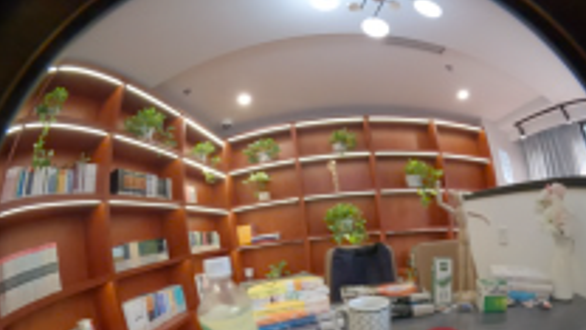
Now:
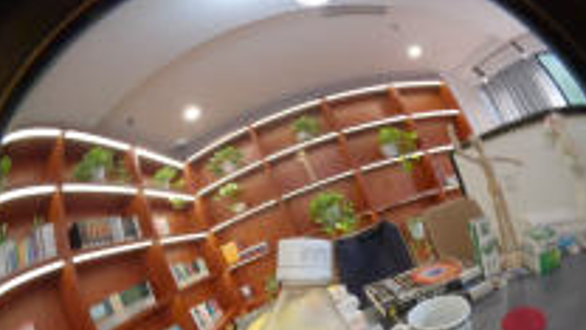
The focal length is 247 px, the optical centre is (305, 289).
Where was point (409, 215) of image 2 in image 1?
[413, 245]
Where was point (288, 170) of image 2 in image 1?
[316, 175]
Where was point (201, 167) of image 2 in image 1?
[239, 150]
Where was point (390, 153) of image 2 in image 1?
[412, 184]
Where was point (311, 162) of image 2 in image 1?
[339, 173]
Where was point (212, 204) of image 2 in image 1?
[240, 186]
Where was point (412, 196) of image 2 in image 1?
[422, 228]
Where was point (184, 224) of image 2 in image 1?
[210, 197]
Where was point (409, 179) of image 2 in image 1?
[424, 212]
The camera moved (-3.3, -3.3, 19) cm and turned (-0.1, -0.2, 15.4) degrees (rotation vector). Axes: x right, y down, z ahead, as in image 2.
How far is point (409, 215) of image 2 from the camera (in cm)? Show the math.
Same point in image 1: (413, 245)
Lens distortion: too large to triangulate
Estimated depth ≈ 235.9 cm
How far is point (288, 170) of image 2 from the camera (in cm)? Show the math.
Same point in image 1: (316, 175)
Lens distortion: too large to triangulate
Estimated depth ≈ 229.5 cm
